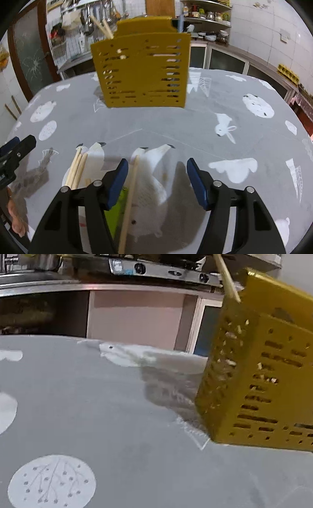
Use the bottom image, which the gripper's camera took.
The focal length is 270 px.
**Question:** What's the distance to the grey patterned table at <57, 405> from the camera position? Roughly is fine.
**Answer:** Around 10 inches.

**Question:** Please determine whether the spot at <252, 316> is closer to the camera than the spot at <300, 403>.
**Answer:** Yes.

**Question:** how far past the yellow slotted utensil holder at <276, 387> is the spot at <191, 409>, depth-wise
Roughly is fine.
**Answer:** Around 2 inches.

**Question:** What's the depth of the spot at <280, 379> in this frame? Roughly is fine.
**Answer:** Around 9 inches.

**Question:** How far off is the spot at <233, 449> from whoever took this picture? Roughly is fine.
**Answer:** Around 10 inches.

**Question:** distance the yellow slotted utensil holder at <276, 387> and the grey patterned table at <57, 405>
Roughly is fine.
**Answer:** Around 8 inches.

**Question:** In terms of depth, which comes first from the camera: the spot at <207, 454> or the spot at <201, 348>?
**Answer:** The spot at <207, 454>.

